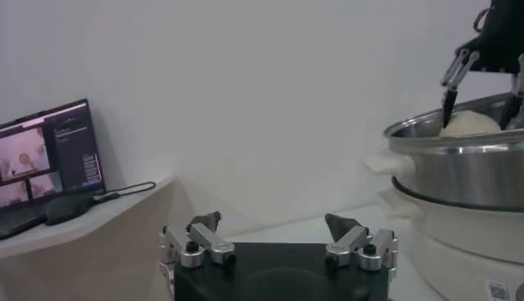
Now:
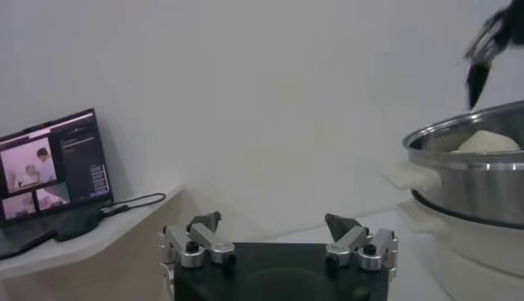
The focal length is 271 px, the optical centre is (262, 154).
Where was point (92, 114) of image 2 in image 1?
[86, 104]
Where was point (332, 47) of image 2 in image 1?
[323, 42]
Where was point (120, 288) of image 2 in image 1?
[112, 277]
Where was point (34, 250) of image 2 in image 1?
[24, 233]
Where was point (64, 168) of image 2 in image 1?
[57, 158]
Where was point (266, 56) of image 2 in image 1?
[258, 49]
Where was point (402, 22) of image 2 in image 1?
[392, 18]
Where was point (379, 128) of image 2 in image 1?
[368, 122]
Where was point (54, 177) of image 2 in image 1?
[47, 166]
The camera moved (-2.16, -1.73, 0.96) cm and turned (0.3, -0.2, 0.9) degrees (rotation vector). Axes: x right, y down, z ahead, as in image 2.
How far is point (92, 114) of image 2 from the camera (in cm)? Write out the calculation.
Same point in image 1: (86, 104)
Lens distortion: small
With the camera's turn undone = (86, 104) rotated by (-0.3, 0.2, -0.9) degrees = (87, 108)
Shift in y = 108 − 114 = -6 px, too small to triangulate
Depth ≈ 73.5 cm
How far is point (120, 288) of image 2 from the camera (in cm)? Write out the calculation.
Same point in image 1: (112, 277)
Lens distortion: small
With the camera's turn undone = (112, 277) rotated by (-0.3, 0.2, -0.9) degrees = (115, 281)
Shift in y = 281 − 288 = -7 px, too small to triangulate
Depth ≈ 81.5 cm
